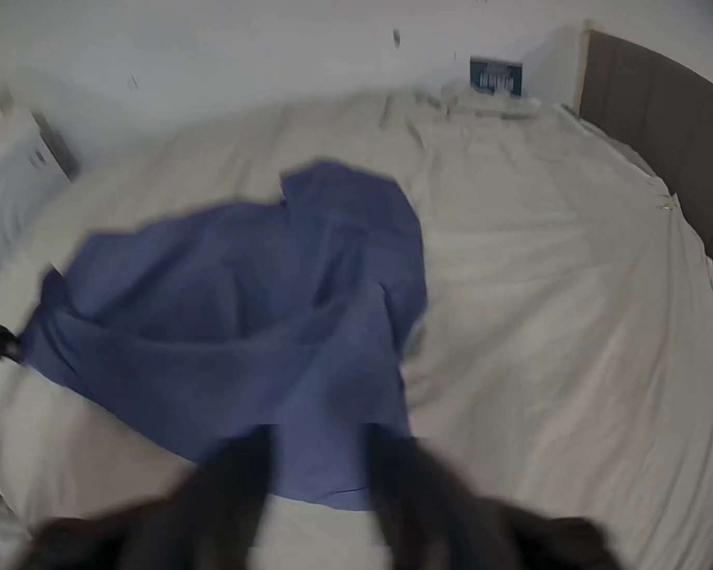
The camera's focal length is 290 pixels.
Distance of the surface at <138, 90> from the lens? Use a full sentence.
From the viewpoint of this photo, the surface at <138, 90> is 77.8 cm away.
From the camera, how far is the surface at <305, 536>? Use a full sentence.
The surface at <305, 536> is at a depth of 16.5 cm.
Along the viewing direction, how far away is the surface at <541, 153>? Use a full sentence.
The depth of the surface at <541, 153> is 44.8 cm.
